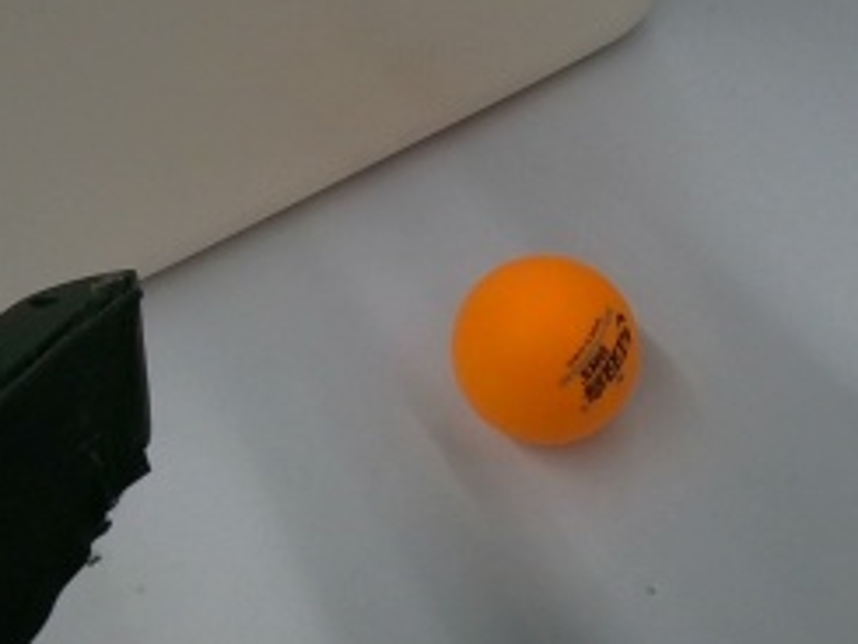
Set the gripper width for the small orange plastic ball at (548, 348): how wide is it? Looks like 0.038 metres.
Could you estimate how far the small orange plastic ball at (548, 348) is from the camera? 0.148 metres, roughly.
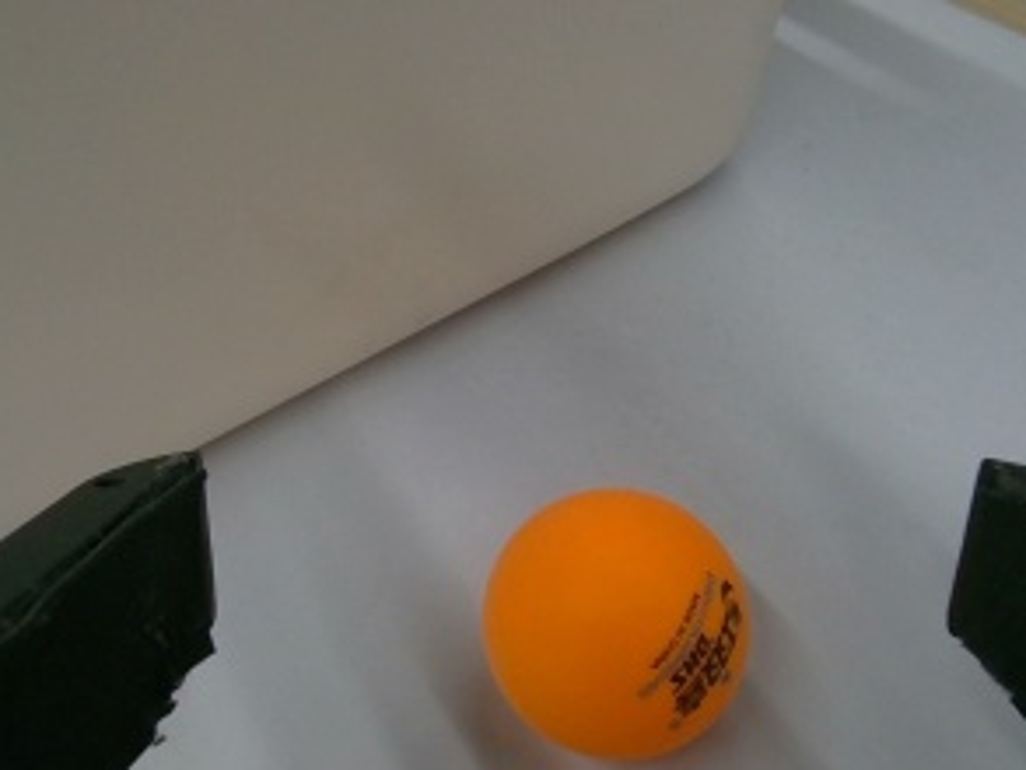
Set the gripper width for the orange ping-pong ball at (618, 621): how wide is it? Looks like 0.038 metres.
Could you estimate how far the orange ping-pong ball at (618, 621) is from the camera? 0.101 metres, roughly.
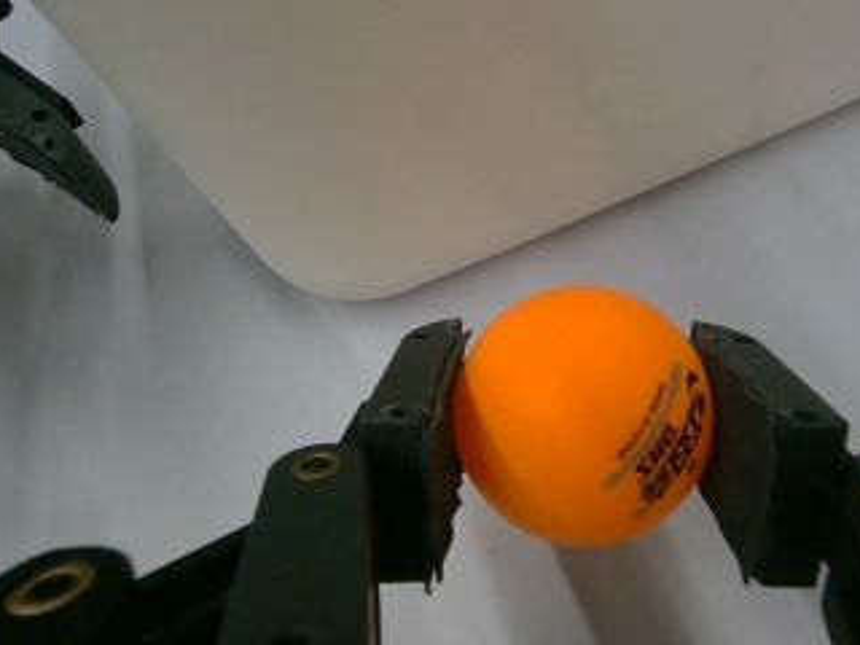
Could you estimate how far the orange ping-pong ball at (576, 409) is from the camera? 0.064 metres, roughly.
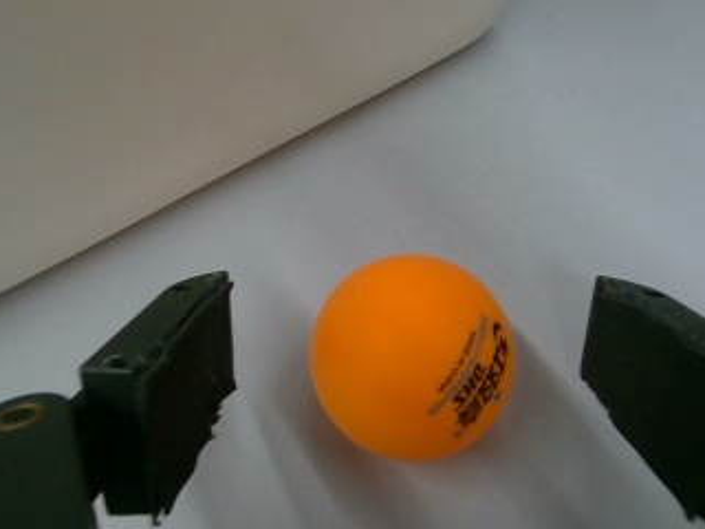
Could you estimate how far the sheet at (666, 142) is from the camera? 0.151 metres, roughly.
